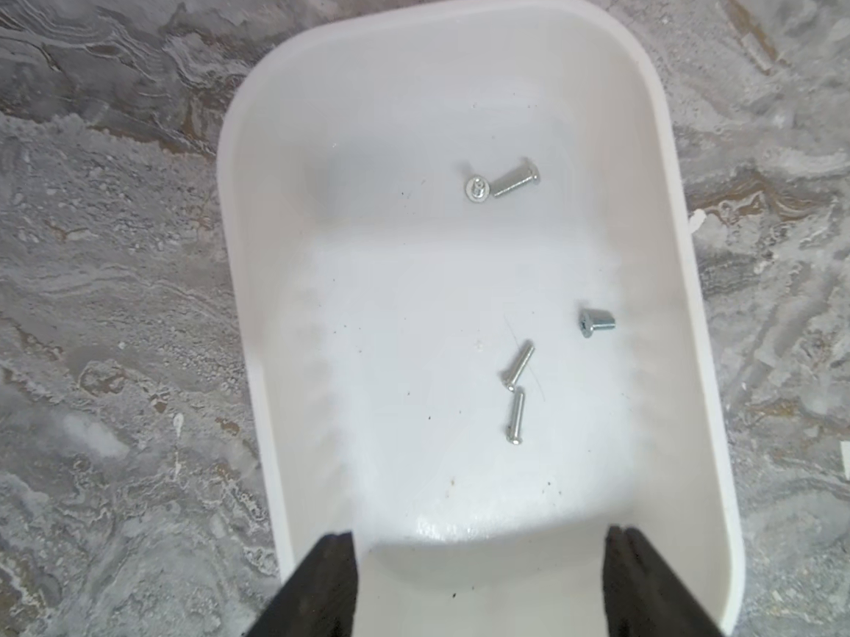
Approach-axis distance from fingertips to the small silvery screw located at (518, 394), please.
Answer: 4.7 inches
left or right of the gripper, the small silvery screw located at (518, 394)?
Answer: right
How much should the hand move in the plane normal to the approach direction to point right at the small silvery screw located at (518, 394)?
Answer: right: 0.7 inches; down: 2.6 inches
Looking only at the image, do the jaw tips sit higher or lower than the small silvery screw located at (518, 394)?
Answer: lower
